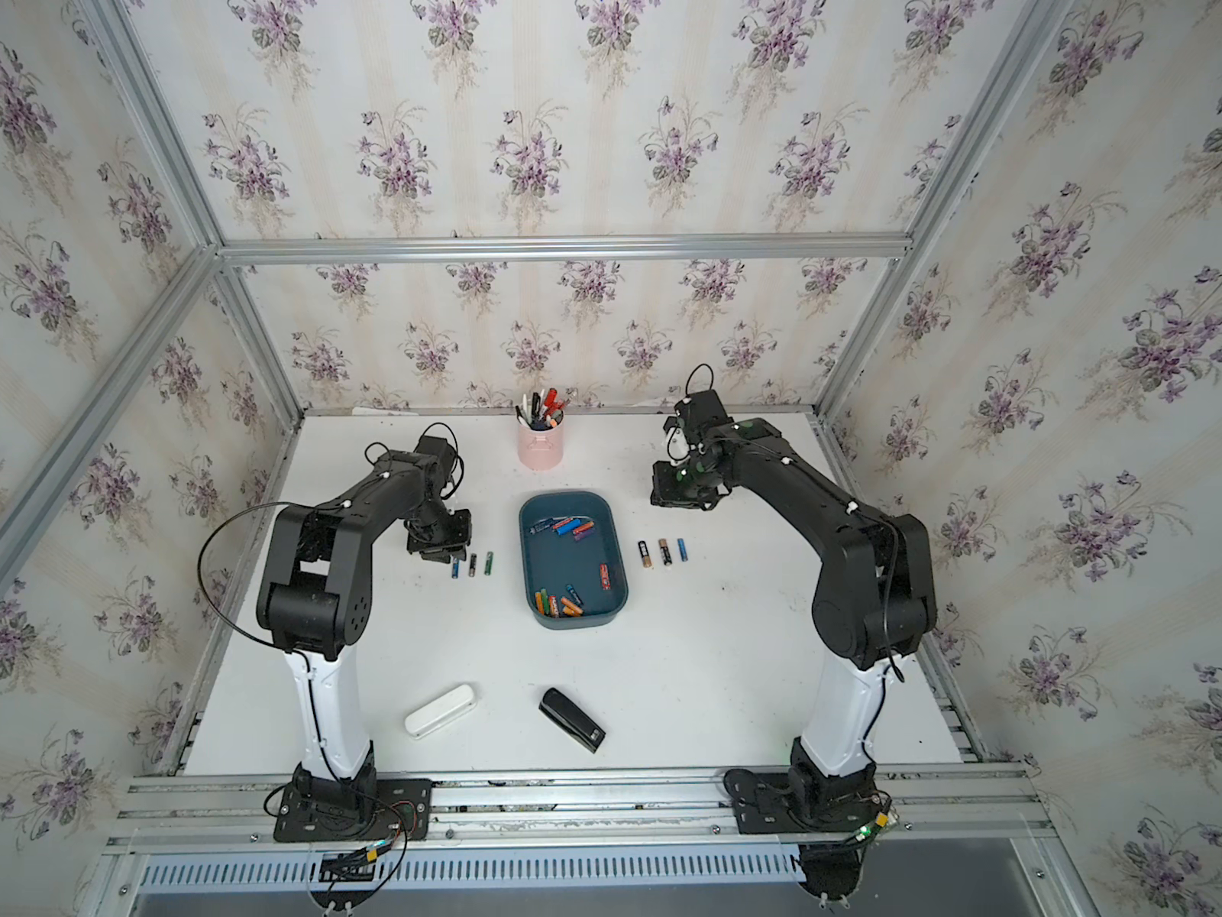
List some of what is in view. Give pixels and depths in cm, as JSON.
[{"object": "white oblong case", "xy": [422, 719], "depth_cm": 79.3}, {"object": "aluminium front rail", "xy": [990, 806], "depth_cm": 75.5}, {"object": "pink pen holder cup", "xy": [539, 452], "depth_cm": 109.6}, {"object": "black stapler", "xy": [579, 728], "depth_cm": 78.5}]
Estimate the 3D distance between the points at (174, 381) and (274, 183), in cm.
35.3
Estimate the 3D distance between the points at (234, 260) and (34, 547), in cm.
57.9
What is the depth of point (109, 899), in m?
0.692
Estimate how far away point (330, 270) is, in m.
1.015
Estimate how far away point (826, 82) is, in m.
0.809
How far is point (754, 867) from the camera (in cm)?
71.3
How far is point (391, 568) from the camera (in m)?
1.000
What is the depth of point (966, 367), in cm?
87.9
